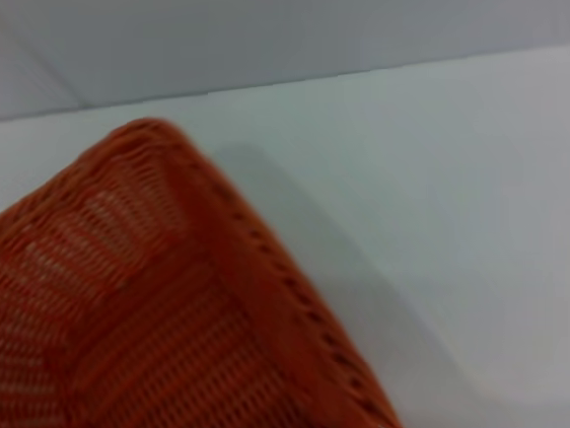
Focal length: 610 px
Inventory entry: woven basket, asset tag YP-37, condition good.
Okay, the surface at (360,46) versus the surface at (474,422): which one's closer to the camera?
surface at (474,422)

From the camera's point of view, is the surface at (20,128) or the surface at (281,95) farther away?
surface at (20,128)

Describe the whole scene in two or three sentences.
An orange-red woven basket sits at the lower left, partly cut off by the edge of the photo, and nothing can be seen inside it. It rests on a plain white surface and casts a soft shadow to its right. A pale grey panel or wall runs along the top, and the picture is slightly blurry.

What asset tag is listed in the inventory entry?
The asset tag listed is YP-37.

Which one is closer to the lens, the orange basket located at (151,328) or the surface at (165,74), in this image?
orange basket located at (151,328)

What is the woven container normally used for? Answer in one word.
Storage

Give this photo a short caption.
Empty basket on white surface

